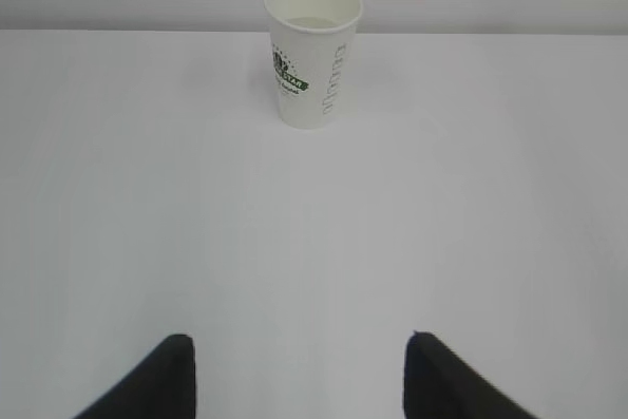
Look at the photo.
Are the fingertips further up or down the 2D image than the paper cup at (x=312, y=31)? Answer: Down.
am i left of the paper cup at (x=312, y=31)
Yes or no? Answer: Yes.
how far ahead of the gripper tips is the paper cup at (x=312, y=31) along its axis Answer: 35.7 cm.
